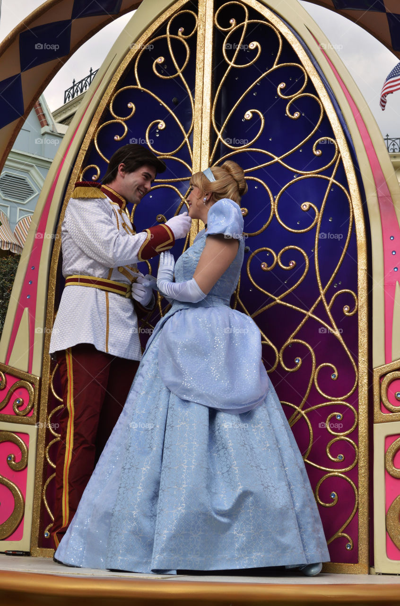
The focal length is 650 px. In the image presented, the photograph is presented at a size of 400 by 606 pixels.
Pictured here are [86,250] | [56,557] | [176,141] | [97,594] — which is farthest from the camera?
[176,141]

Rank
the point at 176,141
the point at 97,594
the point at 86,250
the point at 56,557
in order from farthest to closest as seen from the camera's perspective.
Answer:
1. the point at 176,141
2. the point at 86,250
3. the point at 56,557
4. the point at 97,594

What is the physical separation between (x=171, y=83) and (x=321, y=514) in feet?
5.89

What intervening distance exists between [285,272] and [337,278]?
201mm

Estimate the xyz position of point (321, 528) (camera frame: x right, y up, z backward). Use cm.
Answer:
(36, -66, -191)

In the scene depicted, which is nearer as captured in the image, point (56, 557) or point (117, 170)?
point (56, 557)

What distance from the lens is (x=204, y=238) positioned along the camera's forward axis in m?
2.17

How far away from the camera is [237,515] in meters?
1.72

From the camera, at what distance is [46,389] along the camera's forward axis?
2.49 metres

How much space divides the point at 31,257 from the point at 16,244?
10.2 feet

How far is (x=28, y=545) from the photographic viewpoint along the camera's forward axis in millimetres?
2365

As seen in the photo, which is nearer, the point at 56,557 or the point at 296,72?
the point at 56,557

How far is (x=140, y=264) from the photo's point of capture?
2662mm

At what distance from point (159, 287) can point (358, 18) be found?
1305 mm

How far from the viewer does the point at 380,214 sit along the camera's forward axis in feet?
7.46

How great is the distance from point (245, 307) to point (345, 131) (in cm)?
75

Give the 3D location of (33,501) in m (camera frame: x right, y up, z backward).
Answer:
(-0.61, -0.73, -2.40)

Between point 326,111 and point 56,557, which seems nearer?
point 56,557

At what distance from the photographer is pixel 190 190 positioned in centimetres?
259

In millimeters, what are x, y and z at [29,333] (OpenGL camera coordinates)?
(-667, -118, -2549)

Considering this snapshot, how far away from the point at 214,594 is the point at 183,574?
0.69 m

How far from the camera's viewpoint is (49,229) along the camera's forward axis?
265 cm

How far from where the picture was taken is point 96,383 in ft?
7.14
